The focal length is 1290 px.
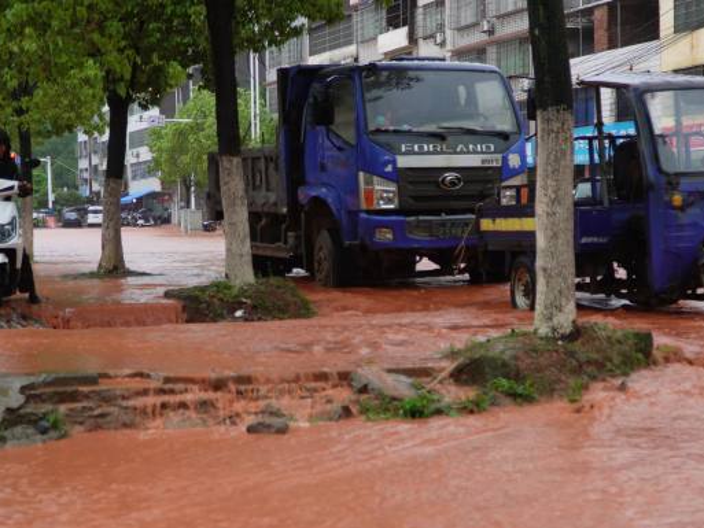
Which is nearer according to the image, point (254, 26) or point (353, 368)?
point (353, 368)

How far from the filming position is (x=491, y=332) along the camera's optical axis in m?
11.2

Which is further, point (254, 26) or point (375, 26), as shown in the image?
point (375, 26)

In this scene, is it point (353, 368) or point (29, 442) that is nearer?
point (29, 442)

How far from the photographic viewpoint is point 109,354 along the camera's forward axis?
9.66 meters

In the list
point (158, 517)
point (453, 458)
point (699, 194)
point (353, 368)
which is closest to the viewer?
point (158, 517)

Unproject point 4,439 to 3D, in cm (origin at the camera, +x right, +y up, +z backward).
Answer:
(-190, -96, -706)

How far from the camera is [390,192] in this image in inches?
606

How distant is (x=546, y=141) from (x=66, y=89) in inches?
587

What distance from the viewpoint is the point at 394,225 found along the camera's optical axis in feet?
50.2

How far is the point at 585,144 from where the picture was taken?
12696 millimetres

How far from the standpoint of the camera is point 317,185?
16526mm

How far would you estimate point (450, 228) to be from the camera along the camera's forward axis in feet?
50.8

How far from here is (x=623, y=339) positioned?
9.11 m

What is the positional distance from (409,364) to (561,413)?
1.54 metres

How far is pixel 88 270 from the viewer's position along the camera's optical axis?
2212 centimetres

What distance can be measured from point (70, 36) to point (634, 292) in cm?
634

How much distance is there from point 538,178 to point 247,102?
177 feet

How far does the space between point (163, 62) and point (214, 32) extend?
5.05 metres

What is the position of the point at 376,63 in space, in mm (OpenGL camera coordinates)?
(301, 2446, -15806)

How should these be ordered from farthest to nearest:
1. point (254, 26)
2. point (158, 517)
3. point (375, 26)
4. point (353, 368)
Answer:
point (375, 26)
point (254, 26)
point (353, 368)
point (158, 517)

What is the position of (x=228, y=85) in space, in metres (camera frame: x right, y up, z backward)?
(-1.36, 1.97, -14.26)

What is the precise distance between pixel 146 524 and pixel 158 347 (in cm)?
496
